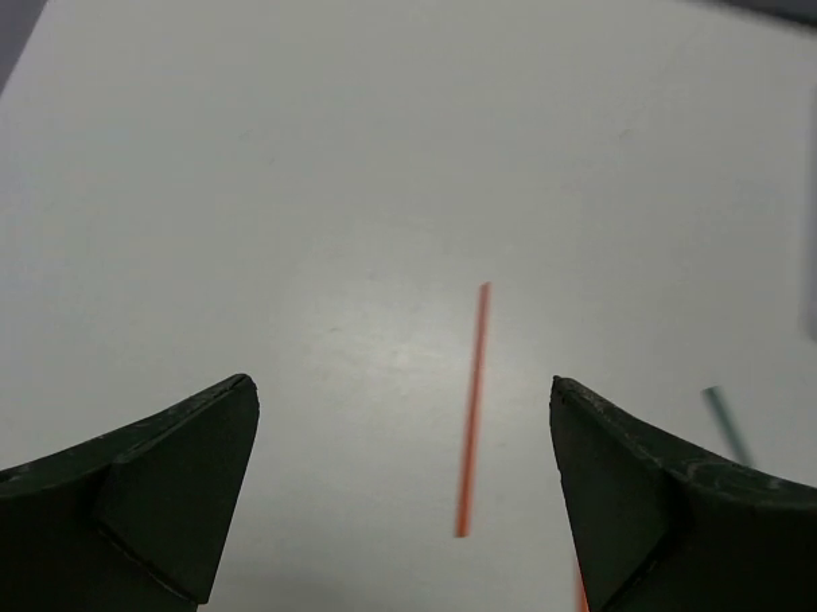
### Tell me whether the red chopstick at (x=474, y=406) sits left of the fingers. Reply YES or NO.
NO

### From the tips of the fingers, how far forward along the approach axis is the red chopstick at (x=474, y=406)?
126 mm

